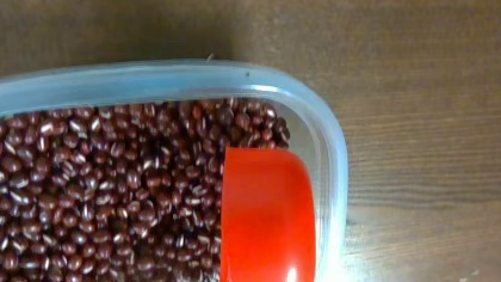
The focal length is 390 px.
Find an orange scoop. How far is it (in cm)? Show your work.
Pixel: (268, 208)
Edge pixels: (222, 230), (314, 230)
Apparent size = 314 - 222 = 92 px
Actual size ≈ 2.8 cm
Depth = focal length · actual size / apparent size = 390 · 2.8 / 92 = 11.9 cm
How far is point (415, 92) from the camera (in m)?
0.240
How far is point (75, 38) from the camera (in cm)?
19.0
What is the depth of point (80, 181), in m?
0.160
